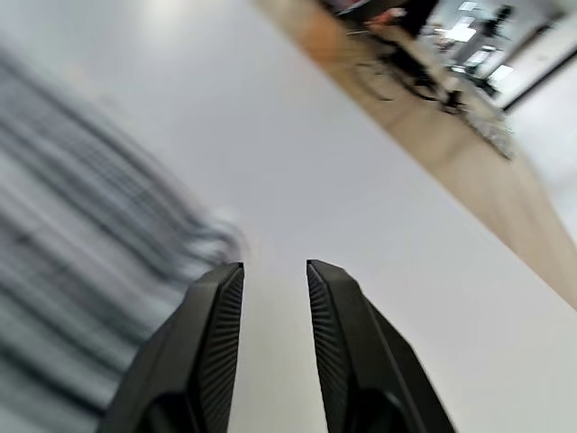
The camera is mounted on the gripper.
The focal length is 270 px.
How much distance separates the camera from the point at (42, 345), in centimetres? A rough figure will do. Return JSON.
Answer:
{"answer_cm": 9}
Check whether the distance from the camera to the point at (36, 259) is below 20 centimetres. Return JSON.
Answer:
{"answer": true}
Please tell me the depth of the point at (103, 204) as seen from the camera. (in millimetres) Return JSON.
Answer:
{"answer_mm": 119}
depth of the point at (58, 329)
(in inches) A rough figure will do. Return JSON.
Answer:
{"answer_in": 4}
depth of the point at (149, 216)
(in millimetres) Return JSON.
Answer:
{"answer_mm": 125}
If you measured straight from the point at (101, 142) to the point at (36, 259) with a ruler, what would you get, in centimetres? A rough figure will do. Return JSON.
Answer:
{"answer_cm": 6}
